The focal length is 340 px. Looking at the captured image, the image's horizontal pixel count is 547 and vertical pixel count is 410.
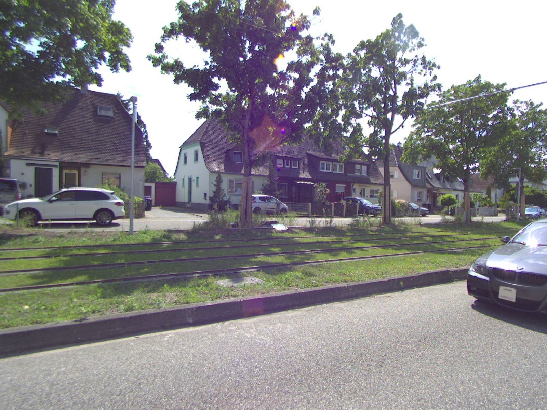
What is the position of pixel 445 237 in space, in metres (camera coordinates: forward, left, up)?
(14.85, -7.59, -1.40)

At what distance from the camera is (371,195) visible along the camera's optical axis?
1621 inches

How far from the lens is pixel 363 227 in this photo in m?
18.0

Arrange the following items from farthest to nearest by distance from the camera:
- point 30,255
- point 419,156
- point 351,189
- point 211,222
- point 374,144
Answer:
point 351,189
point 419,156
point 374,144
point 211,222
point 30,255

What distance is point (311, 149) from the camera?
3855 centimetres

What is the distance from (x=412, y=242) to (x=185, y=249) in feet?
27.8

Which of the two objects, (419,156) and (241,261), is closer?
(241,261)

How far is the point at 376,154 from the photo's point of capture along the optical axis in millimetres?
20647

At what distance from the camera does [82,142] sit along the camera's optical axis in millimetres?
24931

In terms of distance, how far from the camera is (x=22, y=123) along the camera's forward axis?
23.7 m

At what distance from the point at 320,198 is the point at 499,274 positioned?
27.5 meters

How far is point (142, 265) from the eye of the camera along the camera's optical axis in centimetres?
739

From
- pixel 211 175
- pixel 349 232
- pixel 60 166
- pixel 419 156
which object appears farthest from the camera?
pixel 211 175

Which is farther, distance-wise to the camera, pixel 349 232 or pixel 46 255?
pixel 349 232

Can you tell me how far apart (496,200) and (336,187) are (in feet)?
127

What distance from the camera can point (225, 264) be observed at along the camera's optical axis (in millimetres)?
7734

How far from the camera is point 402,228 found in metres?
19.1

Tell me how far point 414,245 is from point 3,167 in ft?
82.7

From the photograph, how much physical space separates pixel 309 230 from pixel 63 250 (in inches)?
389

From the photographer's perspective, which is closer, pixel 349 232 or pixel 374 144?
pixel 349 232

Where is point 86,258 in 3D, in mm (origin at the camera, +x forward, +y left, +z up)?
(7899, 4397, -1218)

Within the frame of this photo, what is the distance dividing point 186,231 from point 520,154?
31073 mm

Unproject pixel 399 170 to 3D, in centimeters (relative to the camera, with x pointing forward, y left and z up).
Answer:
(4633, -1737, 454)
